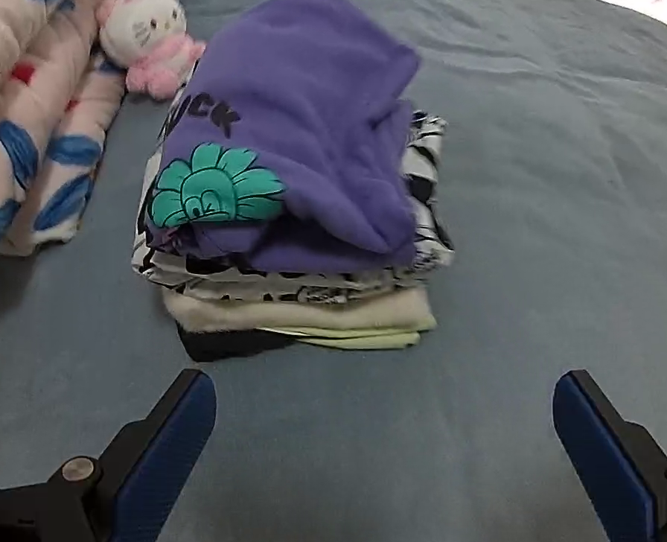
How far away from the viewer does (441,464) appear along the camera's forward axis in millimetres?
398

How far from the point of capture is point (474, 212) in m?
0.561

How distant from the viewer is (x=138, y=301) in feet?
1.706

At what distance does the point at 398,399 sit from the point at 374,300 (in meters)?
0.102

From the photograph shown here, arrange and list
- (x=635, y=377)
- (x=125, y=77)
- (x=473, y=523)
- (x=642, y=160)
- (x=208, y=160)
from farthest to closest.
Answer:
1. (x=125, y=77)
2. (x=642, y=160)
3. (x=635, y=377)
4. (x=473, y=523)
5. (x=208, y=160)

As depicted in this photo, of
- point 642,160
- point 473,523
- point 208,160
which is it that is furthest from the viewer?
point 642,160

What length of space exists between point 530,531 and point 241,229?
0.369 m

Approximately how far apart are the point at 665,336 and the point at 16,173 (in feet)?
2.664

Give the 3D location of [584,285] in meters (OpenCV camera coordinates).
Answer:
(0.301, 0.020, 0.493)

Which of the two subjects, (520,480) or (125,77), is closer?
(520,480)

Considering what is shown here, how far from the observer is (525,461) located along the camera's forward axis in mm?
389

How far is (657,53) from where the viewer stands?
772 millimetres

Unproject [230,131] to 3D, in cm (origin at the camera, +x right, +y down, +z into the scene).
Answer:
(-8.0, -10.5, 33.1)

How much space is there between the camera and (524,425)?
1.345 feet

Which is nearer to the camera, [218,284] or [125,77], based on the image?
[218,284]

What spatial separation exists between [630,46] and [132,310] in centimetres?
109.2

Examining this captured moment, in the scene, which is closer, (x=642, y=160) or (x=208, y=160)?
(x=208, y=160)

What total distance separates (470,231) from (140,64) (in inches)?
22.92

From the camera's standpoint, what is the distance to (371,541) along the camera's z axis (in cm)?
36.3

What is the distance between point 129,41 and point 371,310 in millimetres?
569

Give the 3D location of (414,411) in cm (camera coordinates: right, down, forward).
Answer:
(7.7, 13.9, 43.1)

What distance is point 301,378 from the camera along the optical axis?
0.462 meters

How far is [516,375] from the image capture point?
1.444 ft
